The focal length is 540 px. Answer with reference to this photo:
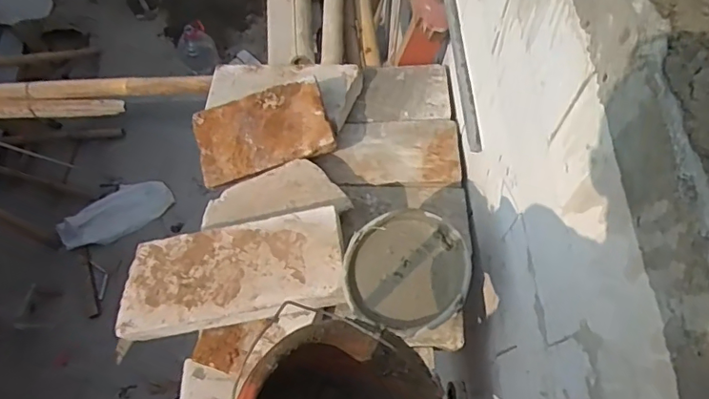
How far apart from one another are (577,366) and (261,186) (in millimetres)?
888

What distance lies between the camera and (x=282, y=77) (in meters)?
1.654

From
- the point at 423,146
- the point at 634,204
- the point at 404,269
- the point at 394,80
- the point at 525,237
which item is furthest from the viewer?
the point at 394,80

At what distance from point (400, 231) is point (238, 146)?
0.567 m

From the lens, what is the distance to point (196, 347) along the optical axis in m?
1.209

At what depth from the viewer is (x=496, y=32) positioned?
1144mm

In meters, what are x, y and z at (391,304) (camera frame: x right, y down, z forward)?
(0.076, 0.219, 1.124)

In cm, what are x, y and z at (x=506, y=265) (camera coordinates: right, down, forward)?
(33.6, 14.6, 119.7)

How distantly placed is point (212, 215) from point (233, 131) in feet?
0.885

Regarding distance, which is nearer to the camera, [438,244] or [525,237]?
[525,237]

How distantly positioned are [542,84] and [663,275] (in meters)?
0.424

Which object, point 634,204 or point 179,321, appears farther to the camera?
point 179,321

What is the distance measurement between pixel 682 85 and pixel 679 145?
2.38 inches

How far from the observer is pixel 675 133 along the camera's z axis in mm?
513

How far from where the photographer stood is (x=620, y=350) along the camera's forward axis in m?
0.663

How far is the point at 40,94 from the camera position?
211.3 centimetres

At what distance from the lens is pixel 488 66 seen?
1233 millimetres

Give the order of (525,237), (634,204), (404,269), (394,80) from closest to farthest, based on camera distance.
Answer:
1. (634,204)
2. (525,237)
3. (404,269)
4. (394,80)

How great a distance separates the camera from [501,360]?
4.259ft

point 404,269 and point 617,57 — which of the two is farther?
point 404,269

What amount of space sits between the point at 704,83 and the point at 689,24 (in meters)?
0.066

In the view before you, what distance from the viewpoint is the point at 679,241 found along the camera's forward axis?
1.677 feet

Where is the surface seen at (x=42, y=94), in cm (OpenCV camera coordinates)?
(-122.1, -40.8, 212.1)
